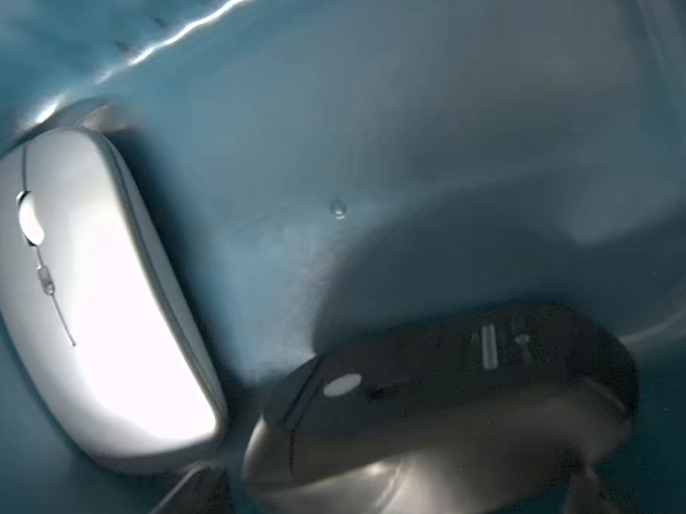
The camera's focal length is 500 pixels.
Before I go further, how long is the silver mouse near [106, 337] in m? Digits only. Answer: 0.105
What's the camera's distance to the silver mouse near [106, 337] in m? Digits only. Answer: 0.148
